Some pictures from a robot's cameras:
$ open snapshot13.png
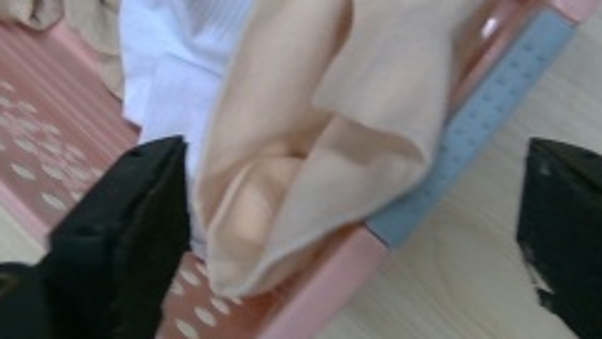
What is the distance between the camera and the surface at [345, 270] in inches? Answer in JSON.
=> {"value_in": 5.9}
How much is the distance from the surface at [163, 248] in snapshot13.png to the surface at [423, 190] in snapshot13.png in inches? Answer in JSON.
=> {"value_in": 3.3}
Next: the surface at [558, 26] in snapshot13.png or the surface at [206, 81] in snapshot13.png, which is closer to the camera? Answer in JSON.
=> {"value": "surface at [558, 26] in snapshot13.png"}
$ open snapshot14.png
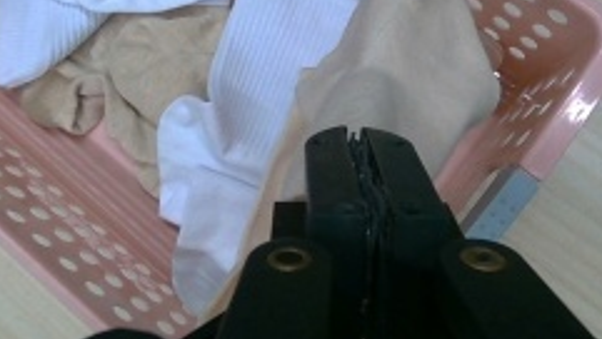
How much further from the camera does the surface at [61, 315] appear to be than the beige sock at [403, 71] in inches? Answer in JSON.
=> {"value_in": 6.0}
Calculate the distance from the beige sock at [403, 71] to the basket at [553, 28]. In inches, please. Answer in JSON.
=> {"value_in": 4.5}
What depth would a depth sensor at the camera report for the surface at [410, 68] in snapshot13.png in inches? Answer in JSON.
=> {"value_in": 6.1}
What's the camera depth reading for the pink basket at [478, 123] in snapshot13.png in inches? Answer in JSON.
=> {"value_in": 5.7}
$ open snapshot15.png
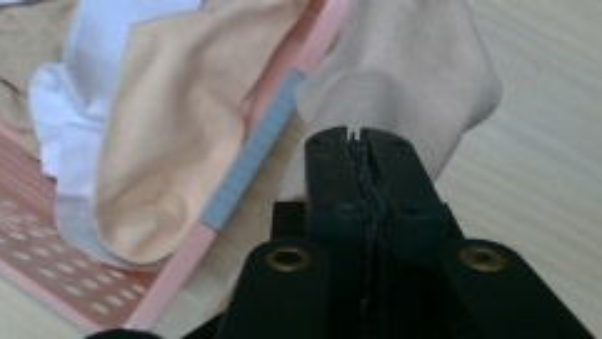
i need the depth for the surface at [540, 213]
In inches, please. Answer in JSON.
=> {"value_in": 12.2}
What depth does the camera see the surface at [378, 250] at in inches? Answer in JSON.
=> {"value_in": 3.2}
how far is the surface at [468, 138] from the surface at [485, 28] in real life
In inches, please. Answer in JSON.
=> {"value_in": 2.7}
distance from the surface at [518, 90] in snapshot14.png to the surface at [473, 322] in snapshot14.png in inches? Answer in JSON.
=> {"value_in": 9.1}
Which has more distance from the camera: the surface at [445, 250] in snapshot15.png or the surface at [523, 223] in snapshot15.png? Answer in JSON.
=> {"value": "surface at [523, 223] in snapshot15.png"}
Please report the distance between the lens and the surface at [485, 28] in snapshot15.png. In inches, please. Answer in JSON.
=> {"value_in": 12.6}
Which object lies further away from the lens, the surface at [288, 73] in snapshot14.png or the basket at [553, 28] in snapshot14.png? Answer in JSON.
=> {"value": "surface at [288, 73] in snapshot14.png"}
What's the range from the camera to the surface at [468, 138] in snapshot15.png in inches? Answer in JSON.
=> {"value_in": 12.4}
